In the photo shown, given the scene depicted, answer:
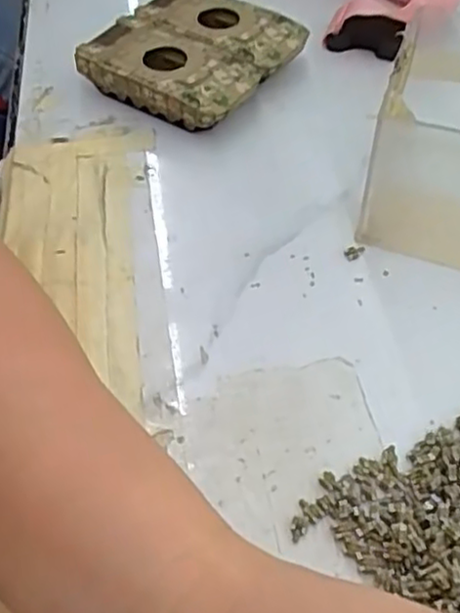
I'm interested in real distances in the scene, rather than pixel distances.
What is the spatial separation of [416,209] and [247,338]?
11.1 cm

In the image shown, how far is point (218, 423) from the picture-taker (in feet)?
0.877

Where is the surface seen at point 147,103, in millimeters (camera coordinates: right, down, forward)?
(-44, -110, 368)

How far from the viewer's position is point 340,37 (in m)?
0.412

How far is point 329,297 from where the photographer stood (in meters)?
0.305

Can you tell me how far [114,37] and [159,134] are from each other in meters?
0.066

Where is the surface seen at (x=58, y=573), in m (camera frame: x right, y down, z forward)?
(-0.041, 0.064, 0.168)

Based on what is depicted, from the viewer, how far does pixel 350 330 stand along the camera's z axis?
0.962 ft

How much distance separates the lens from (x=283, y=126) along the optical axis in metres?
0.380

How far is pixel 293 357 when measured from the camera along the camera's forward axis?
0.285 metres

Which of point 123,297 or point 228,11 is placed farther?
point 228,11

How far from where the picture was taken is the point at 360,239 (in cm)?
32.2

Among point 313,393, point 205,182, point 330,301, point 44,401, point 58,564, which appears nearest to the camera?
point 58,564

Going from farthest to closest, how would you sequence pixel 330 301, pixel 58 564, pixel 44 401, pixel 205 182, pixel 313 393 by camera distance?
pixel 205 182 > pixel 330 301 > pixel 313 393 > pixel 44 401 > pixel 58 564

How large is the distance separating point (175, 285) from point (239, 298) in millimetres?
29

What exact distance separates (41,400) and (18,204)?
0.166m

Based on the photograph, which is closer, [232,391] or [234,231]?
[232,391]

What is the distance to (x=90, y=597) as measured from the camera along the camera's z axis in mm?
162

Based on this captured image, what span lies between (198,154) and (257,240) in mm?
70

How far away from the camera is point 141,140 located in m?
0.368

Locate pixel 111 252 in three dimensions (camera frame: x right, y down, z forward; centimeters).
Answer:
(-5.4, -2.5, 31.5)

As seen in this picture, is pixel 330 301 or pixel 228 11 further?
pixel 228 11

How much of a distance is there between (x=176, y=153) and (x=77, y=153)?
0.171 ft
